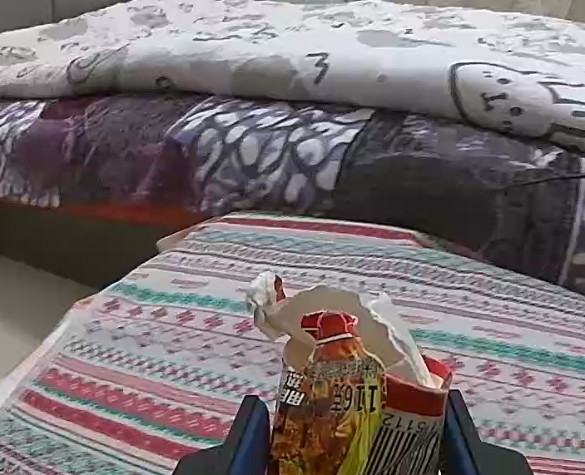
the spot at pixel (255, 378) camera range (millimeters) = 374
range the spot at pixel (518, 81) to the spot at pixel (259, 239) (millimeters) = 351
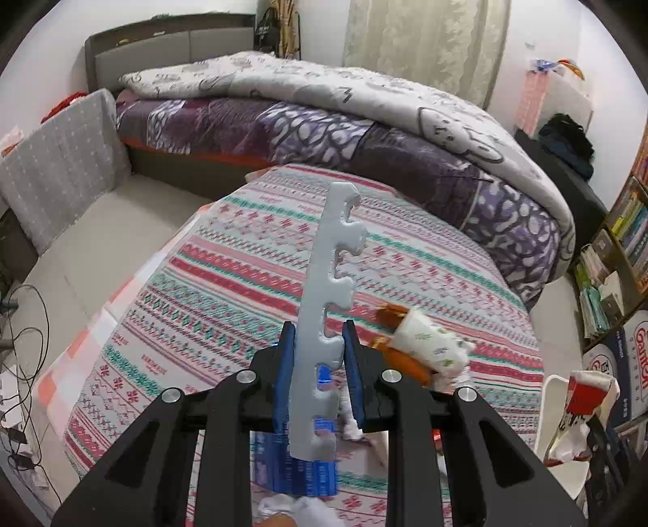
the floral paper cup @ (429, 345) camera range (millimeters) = 205
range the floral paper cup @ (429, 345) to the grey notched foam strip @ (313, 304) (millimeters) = 149
